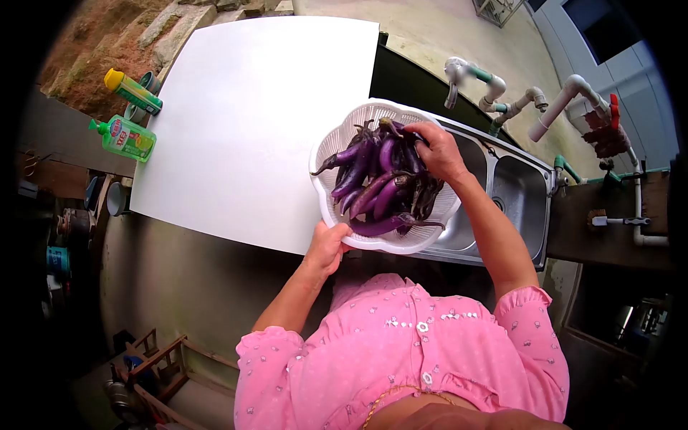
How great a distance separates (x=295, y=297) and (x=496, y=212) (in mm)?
336

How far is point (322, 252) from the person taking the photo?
33.1cm

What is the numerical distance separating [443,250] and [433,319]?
16.21 inches

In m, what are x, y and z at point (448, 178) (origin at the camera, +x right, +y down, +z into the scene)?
(0.154, -0.049, 0.316)

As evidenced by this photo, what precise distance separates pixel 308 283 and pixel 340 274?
2.166ft

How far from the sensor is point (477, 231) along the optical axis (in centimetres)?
30.8

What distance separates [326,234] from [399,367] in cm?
22.6

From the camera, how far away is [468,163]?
61.4cm

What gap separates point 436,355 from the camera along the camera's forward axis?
179 mm

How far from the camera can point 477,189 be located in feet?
0.969

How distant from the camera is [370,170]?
41.7cm

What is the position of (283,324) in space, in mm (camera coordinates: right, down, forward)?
(-104, 182, 309)

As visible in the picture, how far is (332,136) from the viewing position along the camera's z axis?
0.401 m

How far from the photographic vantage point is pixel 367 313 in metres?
0.243

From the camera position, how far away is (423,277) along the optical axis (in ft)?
3.460

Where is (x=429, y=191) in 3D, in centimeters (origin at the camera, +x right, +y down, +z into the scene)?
(14.1, -3.2, 37.0)

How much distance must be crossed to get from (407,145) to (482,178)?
1.231 feet
